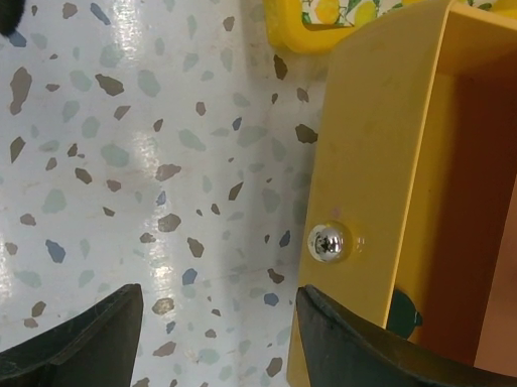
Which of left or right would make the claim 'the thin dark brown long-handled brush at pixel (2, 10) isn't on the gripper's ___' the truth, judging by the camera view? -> right
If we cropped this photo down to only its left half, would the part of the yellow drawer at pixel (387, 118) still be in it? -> no
